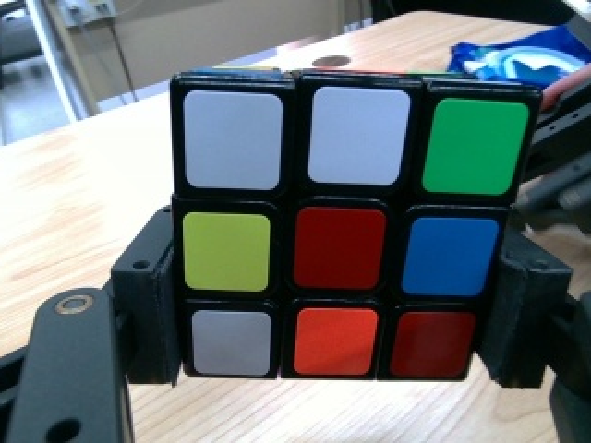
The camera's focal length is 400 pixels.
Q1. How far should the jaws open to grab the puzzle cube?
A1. 62 mm

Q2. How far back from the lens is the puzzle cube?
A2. 76 mm

